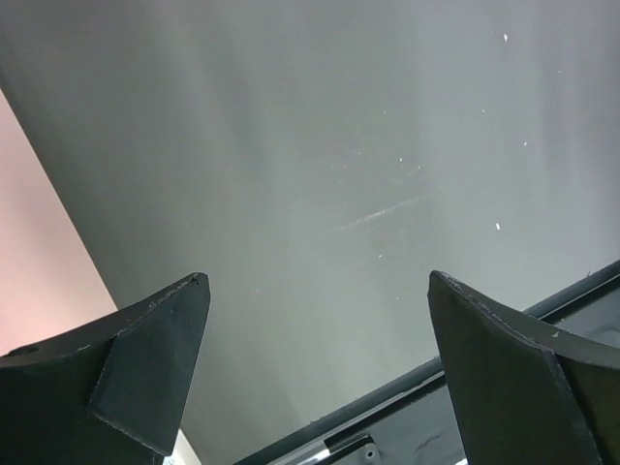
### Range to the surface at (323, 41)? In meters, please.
0.30

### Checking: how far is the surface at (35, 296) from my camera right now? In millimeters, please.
247

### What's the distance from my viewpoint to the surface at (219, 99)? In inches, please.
11

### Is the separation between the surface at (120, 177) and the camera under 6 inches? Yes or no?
No.

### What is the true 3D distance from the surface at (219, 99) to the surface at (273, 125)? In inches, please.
2

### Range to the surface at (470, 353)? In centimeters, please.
11

